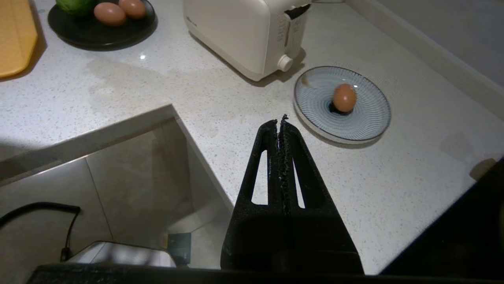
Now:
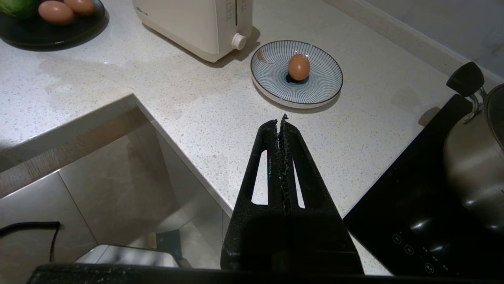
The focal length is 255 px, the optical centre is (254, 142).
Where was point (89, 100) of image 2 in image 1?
[128, 106]
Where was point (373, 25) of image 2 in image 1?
[426, 58]
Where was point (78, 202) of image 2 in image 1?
[99, 191]
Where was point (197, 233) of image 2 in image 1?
[208, 239]
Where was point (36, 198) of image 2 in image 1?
[61, 181]
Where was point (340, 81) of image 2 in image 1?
[387, 118]
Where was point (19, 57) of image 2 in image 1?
[70, 54]
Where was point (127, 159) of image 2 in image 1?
[151, 155]
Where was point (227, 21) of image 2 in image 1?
[277, 42]
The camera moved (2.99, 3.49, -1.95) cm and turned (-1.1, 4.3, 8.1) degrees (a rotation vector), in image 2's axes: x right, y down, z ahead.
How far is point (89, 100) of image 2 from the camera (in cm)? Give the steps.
Same point in image 1: (128, 106)
Lens distortion: small
With the camera's turn undone = (128, 106) rotated by (1.1, -4.3, -8.1) degrees = (99, 120)
Parallax in y = 120 - 100 = 20 px
Pixels from centre = 120 - 142 = -22 px
Depth = (focal length * move down - pixels from centre * move ahead) / parallax = (255 * 3.49 - (-22) * (-1.95)) / 20 = (889.95 - 42.9) / 20 = 847.05 / 20 = 42.4 cm
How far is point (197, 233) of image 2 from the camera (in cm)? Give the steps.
Same point in image 1: (208, 239)
Lens distortion: small
With the camera's turn undone = (208, 239) rotated by (1.1, -4.3, -8.1) degrees = (202, 242)
Parallax in y = 242 - 233 = 9 px, too small to triangulate
Depth by eye: about 113.9 cm
